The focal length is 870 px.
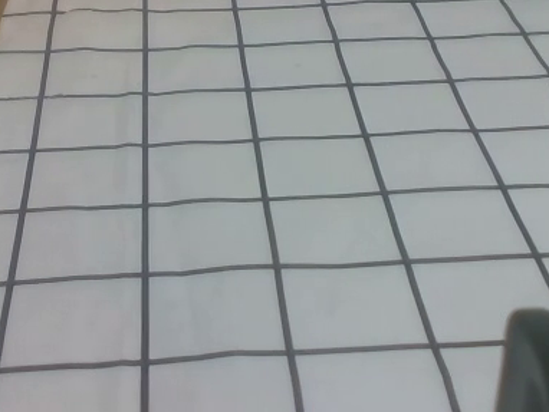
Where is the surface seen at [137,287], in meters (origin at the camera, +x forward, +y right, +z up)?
(0.306, -0.049, -0.029)

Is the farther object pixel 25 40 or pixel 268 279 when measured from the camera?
pixel 25 40

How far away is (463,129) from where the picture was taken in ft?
1.263

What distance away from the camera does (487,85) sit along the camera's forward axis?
0.413 m

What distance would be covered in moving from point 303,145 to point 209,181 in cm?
4.7

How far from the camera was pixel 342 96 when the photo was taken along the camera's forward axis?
0.402m

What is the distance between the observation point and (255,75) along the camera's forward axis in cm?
41.4

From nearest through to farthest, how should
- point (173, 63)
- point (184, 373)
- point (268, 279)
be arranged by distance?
point (184, 373), point (268, 279), point (173, 63)

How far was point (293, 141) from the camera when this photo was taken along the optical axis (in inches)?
14.78

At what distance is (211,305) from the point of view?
30.1 cm

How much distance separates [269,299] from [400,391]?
0.183ft

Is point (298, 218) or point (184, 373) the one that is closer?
point (184, 373)

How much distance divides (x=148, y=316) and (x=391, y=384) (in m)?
0.084

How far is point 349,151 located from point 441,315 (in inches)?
3.77

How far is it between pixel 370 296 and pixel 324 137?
0.095m

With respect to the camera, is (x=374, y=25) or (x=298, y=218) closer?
(x=298, y=218)

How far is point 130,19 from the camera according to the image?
0.453 meters

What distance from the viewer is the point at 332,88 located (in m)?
0.408

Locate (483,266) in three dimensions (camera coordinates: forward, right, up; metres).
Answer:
(0.320, 0.076, -0.022)

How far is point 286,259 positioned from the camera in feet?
1.049

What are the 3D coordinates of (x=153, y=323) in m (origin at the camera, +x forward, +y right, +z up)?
(0.294, -0.041, -0.040)

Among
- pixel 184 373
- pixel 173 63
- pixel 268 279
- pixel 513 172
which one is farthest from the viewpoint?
pixel 173 63

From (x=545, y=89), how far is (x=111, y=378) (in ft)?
0.816
